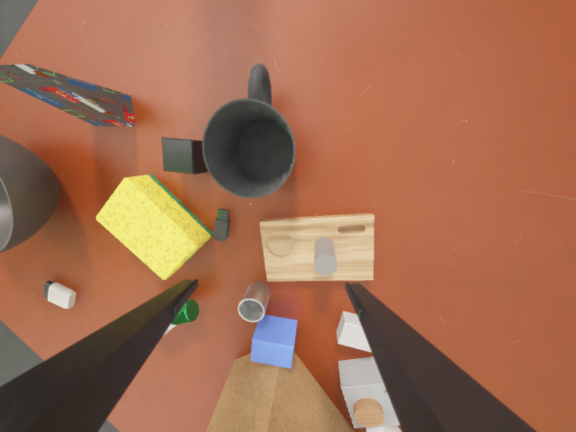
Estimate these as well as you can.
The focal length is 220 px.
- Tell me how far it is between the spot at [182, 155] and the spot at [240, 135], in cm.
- Approx. 5.9 centimetres.
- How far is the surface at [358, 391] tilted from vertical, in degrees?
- Approx. 89 degrees.
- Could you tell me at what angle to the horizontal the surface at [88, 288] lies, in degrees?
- Approx. 0 degrees.
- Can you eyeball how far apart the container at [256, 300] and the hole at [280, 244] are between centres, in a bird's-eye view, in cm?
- Approx. 7.4 centimetres.
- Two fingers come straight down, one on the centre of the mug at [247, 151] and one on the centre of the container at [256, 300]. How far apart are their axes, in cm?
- Approx. 16.8 centimetres.
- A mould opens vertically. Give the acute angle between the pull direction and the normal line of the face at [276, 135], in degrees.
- Approx. 0 degrees.
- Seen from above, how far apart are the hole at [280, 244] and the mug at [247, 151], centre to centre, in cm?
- Approx. 10.0 centimetres.
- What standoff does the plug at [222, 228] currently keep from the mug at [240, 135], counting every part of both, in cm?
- Approx. 4.7 centimetres.
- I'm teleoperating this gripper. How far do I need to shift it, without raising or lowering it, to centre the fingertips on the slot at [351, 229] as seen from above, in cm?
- Approx. 6.2 centimetres.
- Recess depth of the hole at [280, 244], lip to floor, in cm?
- Approx. 0.3 centimetres.
